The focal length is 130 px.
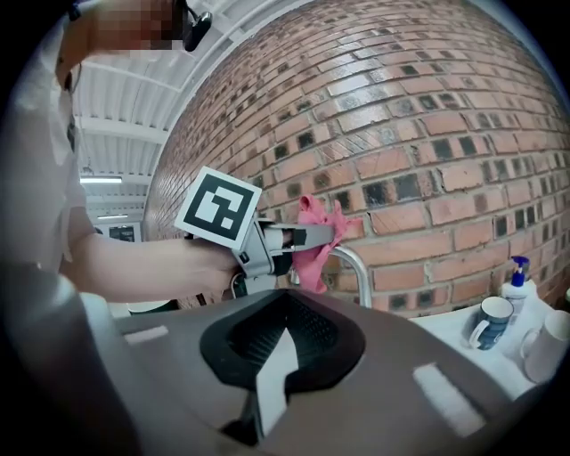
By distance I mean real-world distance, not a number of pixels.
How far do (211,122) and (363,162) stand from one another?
776mm

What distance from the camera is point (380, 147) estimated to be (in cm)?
22.7

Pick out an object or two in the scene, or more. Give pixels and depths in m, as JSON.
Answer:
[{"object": "faucet", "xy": [361, 267], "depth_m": 0.199}]

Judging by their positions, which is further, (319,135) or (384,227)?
(319,135)

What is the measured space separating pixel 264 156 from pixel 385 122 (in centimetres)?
33.5

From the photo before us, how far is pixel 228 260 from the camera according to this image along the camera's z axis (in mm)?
129

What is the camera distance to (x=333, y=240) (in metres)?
0.196

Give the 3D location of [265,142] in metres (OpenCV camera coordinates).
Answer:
(-0.067, -0.261, 0.381)

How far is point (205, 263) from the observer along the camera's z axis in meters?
0.118

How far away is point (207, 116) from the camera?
0.595 metres

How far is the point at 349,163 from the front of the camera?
0.266 meters

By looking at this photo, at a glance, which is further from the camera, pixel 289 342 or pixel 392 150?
pixel 289 342

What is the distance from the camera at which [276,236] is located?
5.83 inches

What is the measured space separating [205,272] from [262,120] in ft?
1.575

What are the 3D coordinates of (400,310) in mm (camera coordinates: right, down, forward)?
(255, 193, 219)

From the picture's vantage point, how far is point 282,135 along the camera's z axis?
348 millimetres

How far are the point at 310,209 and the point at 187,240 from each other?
0.163m

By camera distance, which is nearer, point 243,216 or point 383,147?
point 243,216
